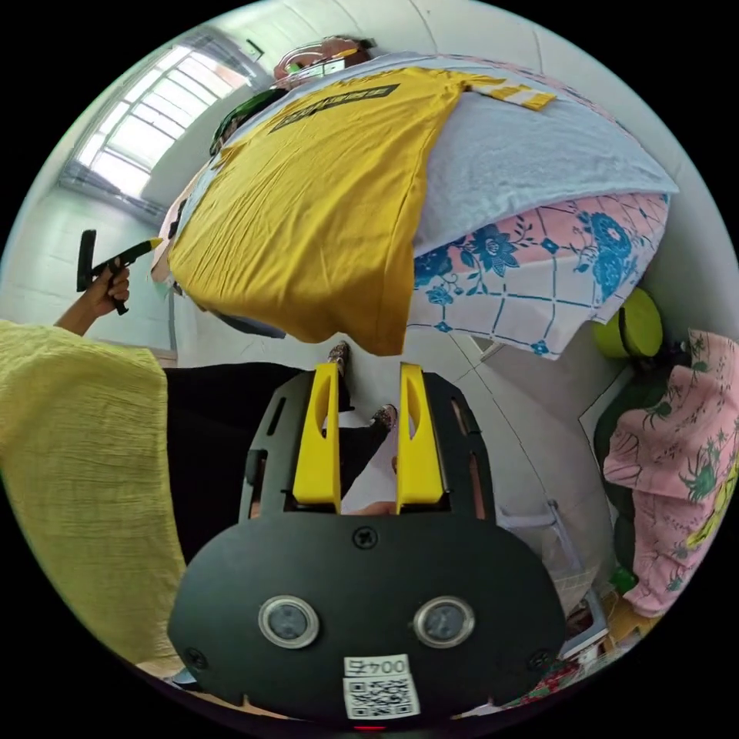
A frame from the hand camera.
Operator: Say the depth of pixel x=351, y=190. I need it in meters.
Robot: about 0.170 meters
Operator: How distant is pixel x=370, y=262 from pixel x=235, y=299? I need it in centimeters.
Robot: about 17.2 centimeters
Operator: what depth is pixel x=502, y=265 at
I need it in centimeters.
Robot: about 13.1 centimeters
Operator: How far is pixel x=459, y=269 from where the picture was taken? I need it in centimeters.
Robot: about 14.1 centimeters
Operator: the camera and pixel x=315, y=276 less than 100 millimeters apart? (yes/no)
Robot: no
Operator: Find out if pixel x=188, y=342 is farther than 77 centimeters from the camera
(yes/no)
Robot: yes
